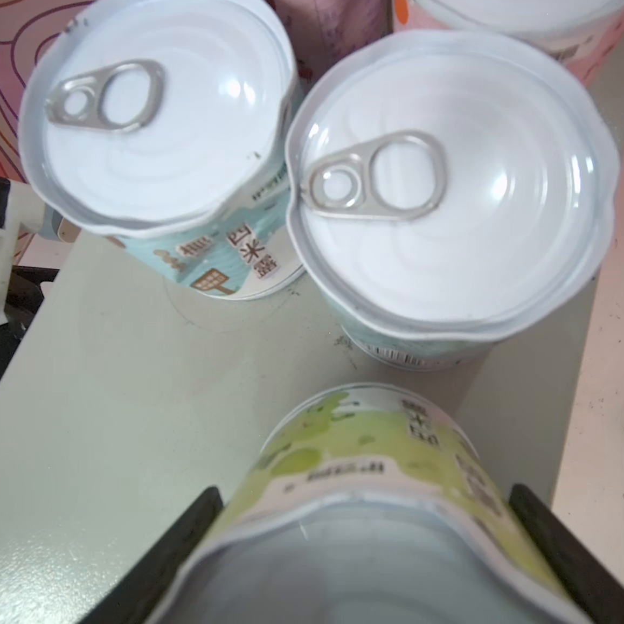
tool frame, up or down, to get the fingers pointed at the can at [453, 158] up
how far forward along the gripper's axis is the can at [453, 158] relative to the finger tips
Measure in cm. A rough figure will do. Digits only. 3
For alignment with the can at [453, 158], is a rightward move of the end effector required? Yes.
